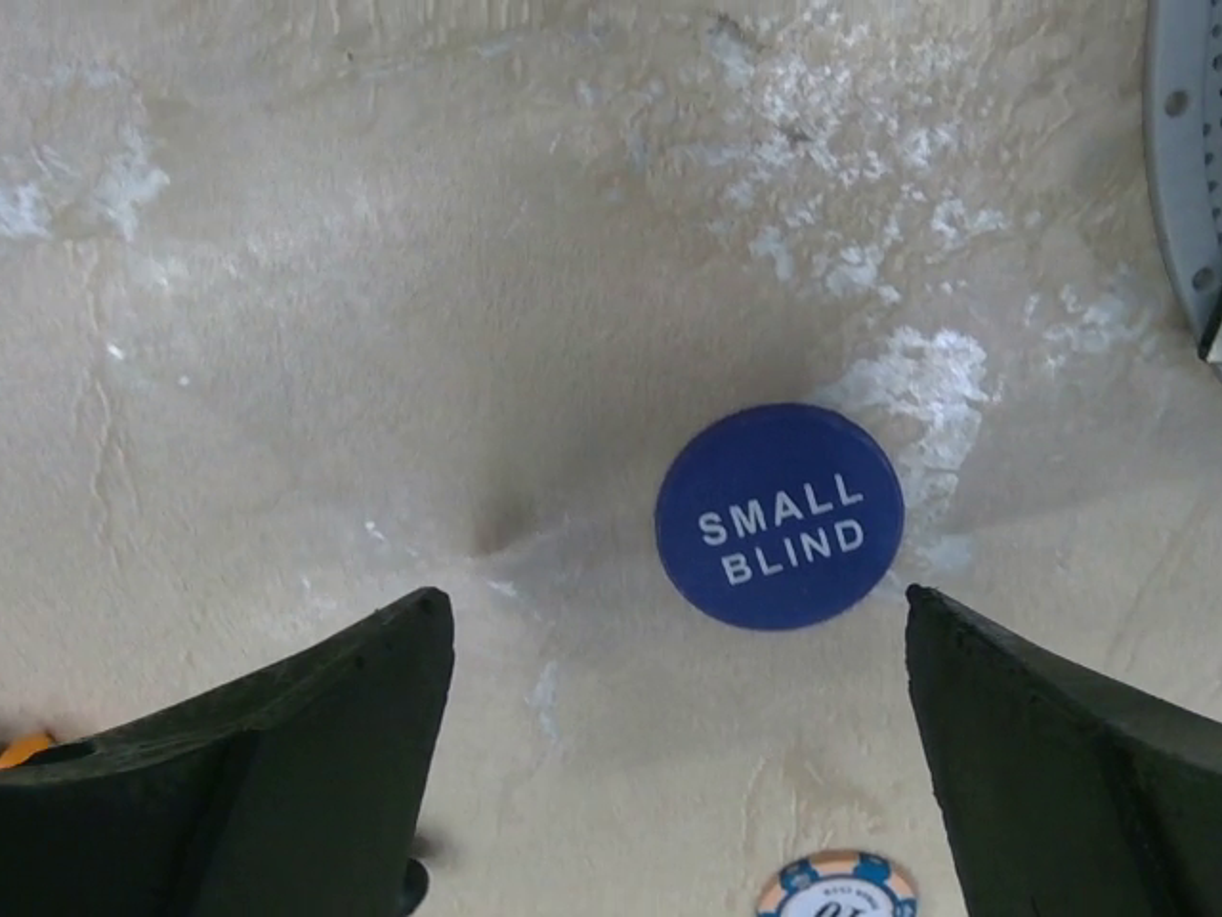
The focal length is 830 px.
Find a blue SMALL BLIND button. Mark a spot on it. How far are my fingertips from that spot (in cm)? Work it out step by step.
Where the fingertips would meet: pixel (678, 617), depth: about 14.8 cm
Blue SMALL BLIND button: pixel (783, 497), depth: about 15.1 cm
Ahead = object depth - fingertip depth = 15.1 - 14.8 = 0.3 cm
Right of the fingertips: about 1.9 cm
Down from the fingertips: about -2.1 cm
Straight-line distance = sqrt(ahead^2 + right^2 + down^2) = sqrt(0.3^2 + 1.9^2 + (-2.1)^2) = 2.8 cm
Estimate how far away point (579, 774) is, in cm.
18.7
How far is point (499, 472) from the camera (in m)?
0.155
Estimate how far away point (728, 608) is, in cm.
16.0
